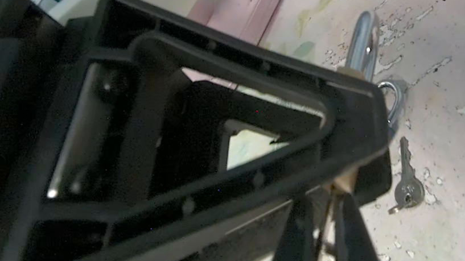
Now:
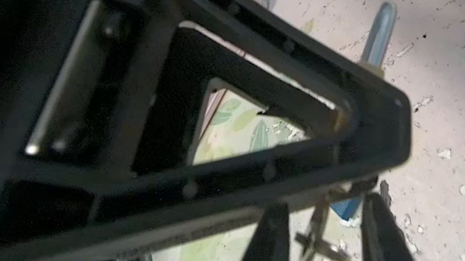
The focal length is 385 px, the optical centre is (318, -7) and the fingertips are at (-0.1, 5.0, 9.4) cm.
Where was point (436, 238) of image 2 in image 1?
[455, 189]
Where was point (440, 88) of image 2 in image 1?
[459, 49]
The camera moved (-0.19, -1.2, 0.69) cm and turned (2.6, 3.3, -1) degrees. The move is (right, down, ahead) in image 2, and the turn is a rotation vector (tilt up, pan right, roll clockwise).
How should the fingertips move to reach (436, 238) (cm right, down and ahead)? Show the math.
Same point in image 1: (455, 189)
Lens distortion: small, but non-square pixels can throw off triangulation
Depth ~ 23.0 cm
Right of the camera ~ 7.0 cm
Down from the camera ~ 13.7 cm
Offset = (right, down, depth) - fingertips = (7.0, 13.7, 23.0) - (-0.1, 5.0, 9.4) = (7.1, 8.7, 13.6) cm
If I closed now, would that point be between the fingertips? no
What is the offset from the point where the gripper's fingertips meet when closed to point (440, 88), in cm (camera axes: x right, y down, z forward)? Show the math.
Same point in image 1: (459, 49)
Lens distortion: small, but non-square pixels can throw off triangulation
Depth ~ 27.6 cm
Right of the camera ~ 8.7 cm
Down from the camera ~ 6.4 cm
Offset = (right, down, depth) - fingertips = (8.7, 6.4, 27.6) - (-0.1, 5.0, 9.4) = (8.8, 1.4, 18.2) cm
If I closed now, would that point be between the fingertips? no
